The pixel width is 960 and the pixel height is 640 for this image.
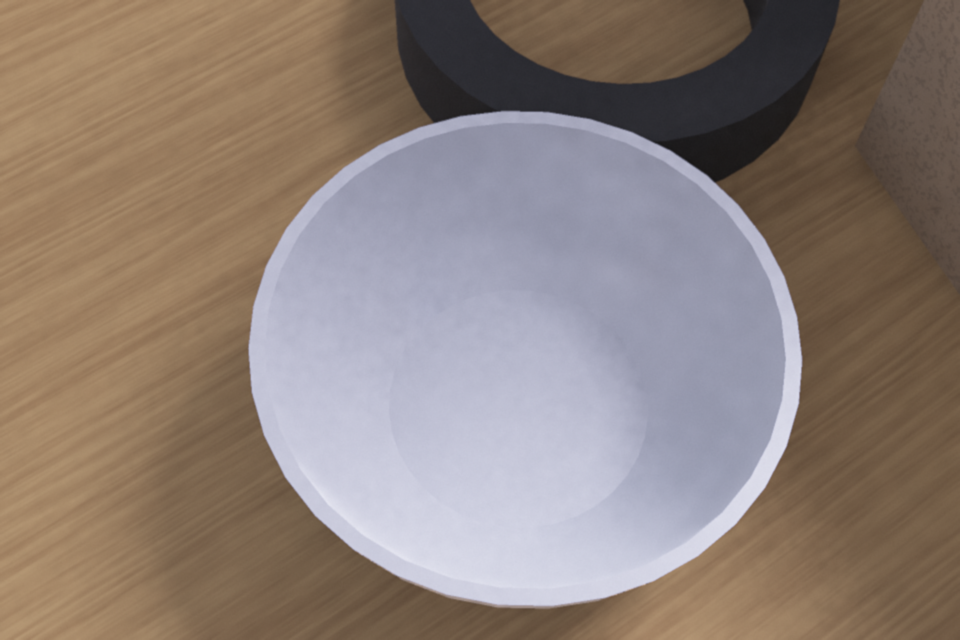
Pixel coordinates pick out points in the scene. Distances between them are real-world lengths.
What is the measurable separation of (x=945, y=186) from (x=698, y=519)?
10.1 cm

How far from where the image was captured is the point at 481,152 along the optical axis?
0.266 meters

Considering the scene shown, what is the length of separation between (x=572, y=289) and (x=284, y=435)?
0.265 feet

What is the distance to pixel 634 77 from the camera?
0.313 meters

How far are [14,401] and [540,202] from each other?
124mm

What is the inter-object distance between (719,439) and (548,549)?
41 mm

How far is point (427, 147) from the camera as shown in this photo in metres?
0.260

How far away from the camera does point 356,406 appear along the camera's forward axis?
0.853ft

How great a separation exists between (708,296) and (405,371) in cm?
6.7

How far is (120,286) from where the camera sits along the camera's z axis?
0.283 meters

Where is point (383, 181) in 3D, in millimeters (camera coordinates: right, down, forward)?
(-20, -29, 260)

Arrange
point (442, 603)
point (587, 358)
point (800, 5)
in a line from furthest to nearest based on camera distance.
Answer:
point (800, 5), point (587, 358), point (442, 603)

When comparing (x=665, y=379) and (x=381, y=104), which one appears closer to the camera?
(x=665, y=379)

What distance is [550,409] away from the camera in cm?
26.6

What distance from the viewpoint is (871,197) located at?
0.297m

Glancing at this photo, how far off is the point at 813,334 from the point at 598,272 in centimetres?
5.1

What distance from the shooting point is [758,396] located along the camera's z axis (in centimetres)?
24.3

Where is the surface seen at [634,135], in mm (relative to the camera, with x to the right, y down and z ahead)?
(32, -39, 259)

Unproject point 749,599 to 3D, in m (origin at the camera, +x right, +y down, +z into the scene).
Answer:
(0.055, 0.057, 0.251)

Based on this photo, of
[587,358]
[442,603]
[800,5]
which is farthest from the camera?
[800,5]

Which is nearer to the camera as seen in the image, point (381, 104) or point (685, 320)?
point (685, 320)

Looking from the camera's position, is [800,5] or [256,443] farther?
[800,5]

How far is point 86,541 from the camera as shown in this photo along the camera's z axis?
10.04 inches
